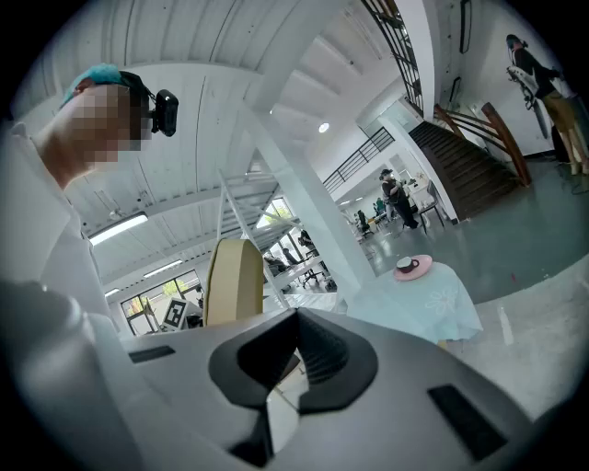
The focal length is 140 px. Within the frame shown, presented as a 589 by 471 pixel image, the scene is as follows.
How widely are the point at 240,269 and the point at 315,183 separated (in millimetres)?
1022

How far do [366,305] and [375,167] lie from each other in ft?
19.31

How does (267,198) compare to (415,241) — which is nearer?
(267,198)

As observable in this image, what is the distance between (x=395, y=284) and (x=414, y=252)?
172.7 centimetres

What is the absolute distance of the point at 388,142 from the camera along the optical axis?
169.08 inches

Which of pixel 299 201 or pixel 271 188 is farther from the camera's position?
pixel 271 188

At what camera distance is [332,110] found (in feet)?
13.98

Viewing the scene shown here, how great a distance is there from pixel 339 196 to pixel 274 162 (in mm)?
5713

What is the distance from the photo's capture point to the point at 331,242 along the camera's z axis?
96.7 centimetres

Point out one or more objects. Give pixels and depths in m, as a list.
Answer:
- container (235,281): 0.177 m

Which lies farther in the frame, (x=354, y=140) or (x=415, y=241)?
(x=354, y=140)

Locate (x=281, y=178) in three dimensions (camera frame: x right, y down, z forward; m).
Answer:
(-0.126, -0.495, 1.111)

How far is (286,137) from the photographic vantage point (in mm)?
1134

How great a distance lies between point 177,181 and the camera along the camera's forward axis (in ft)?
5.18

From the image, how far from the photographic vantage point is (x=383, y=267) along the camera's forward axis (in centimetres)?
209.4

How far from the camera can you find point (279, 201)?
6.92 metres

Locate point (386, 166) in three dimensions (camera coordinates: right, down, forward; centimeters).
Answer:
(353.9, -274.8, 456.1)

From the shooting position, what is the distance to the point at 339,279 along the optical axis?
1029 millimetres
